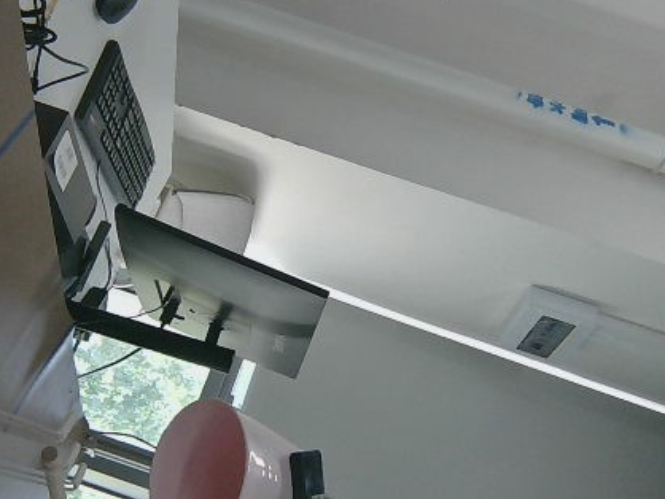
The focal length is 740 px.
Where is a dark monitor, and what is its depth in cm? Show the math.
Pixel: (220, 297)
Endpoints: (125, 257), (311, 335)
Size in the image = sqrt((311 - 125)^2 + (335 - 257)^2) = 202 px
True size: about 31.3 cm
Distance = focal length * true size / size in the image = 740 * 31.3 / 202 = 114.7 cm
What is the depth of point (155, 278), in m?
1.176
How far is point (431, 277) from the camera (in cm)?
270.7
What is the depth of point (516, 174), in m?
2.401
